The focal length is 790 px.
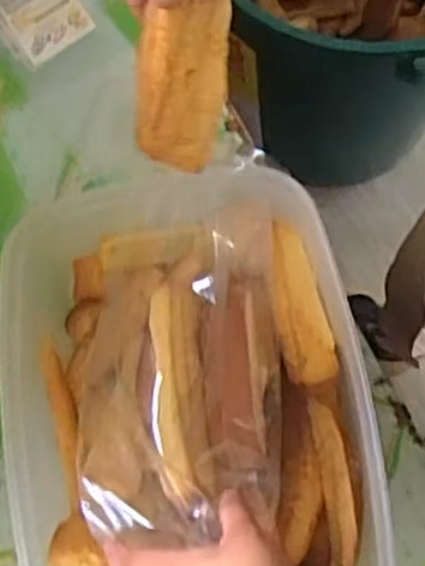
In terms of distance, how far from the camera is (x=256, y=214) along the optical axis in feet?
2.022

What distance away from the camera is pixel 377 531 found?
54.8 cm

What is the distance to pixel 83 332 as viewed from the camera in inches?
26.57

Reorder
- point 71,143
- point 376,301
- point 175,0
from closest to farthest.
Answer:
point 175,0, point 71,143, point 376,301

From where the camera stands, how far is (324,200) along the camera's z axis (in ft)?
4.314

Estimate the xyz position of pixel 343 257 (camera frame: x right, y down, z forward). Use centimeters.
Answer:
(21.0, -4.3, 126.3)

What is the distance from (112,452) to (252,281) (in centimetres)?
16.7

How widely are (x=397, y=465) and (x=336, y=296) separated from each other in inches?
6.02

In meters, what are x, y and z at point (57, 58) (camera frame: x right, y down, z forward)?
(-0.147, -0.213, 0.731)

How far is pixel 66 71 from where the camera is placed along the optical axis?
73.1 cm

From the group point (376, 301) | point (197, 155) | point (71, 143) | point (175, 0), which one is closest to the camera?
point (175, 0)

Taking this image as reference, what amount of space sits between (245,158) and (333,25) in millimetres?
626

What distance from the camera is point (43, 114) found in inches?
28.59

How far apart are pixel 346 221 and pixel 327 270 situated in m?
0.722

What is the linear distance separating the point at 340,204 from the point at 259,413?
0.830 m

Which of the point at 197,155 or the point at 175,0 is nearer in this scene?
the point at 175,0

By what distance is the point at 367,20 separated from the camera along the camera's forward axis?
123.3cm

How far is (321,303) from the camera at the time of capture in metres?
0.598

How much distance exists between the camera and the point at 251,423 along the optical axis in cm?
52.5

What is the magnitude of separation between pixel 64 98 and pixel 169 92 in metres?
0.281

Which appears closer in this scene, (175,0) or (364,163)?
(175,0)

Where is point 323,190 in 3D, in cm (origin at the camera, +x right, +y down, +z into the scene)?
(18.6, -15.7, 131.0)
